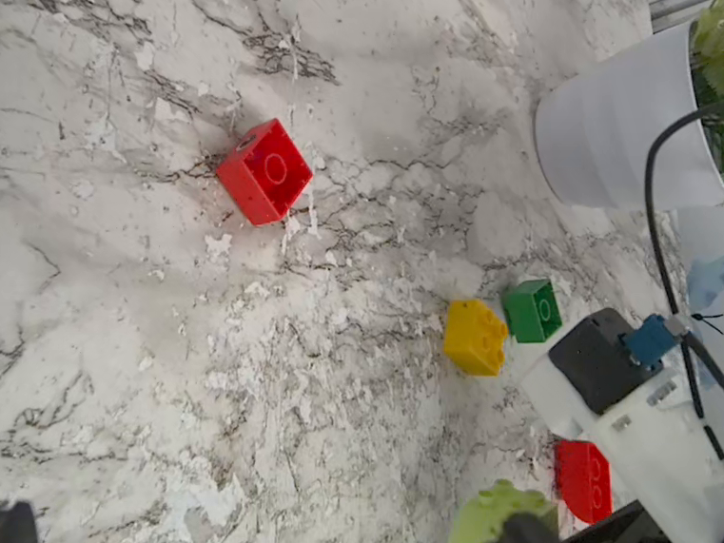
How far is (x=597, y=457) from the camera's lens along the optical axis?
0.49 m

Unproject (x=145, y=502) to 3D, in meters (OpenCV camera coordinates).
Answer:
(-0.083, 0.080, 0.243)

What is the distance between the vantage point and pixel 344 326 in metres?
0.34

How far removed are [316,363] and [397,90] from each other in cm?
17.1

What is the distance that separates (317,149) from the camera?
0.34 meters

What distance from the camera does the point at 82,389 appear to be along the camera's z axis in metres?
0.23

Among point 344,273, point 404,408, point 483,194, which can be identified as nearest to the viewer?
point 344,273

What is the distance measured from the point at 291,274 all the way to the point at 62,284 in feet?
0.38

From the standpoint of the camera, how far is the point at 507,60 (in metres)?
0.52

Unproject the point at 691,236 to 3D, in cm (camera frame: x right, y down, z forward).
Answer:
(37.7, -4.7, 83.6)

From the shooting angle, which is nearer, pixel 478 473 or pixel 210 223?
pixel 210 223

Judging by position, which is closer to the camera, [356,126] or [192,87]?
[192,87]

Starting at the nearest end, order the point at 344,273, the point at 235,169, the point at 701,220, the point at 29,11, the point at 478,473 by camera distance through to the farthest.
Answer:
the point at 29,11
the point at 235,169
the point at 344,273
the point at 478,473
the point at 701,220

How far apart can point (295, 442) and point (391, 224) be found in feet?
0.43

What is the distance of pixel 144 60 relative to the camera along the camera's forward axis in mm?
256

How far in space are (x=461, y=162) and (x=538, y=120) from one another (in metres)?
0.12

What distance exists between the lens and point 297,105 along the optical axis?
32.6 cm

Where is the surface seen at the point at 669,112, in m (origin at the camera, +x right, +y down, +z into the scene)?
(0.198, -0.102, 0.455)

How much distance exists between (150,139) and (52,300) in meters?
0.07

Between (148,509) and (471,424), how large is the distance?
223 millimetres

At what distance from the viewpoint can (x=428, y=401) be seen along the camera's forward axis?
0.39 meters

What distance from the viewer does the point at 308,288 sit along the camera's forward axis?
0.32 meters
